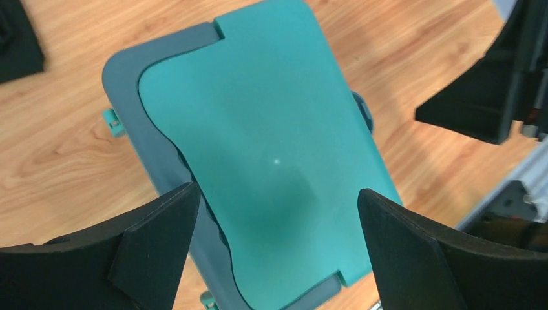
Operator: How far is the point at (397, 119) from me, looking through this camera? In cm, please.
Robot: 39.1 centimeters
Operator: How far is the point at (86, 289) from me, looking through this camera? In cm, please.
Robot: 6.3 centimeters
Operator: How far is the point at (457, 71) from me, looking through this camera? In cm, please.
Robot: 42.2 centimeters
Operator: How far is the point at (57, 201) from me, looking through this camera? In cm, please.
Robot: 28.6 centimeters
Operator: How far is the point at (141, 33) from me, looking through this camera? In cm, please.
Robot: 31.4 centimeters
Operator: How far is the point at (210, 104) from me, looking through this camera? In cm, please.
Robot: 17.5 centimeters
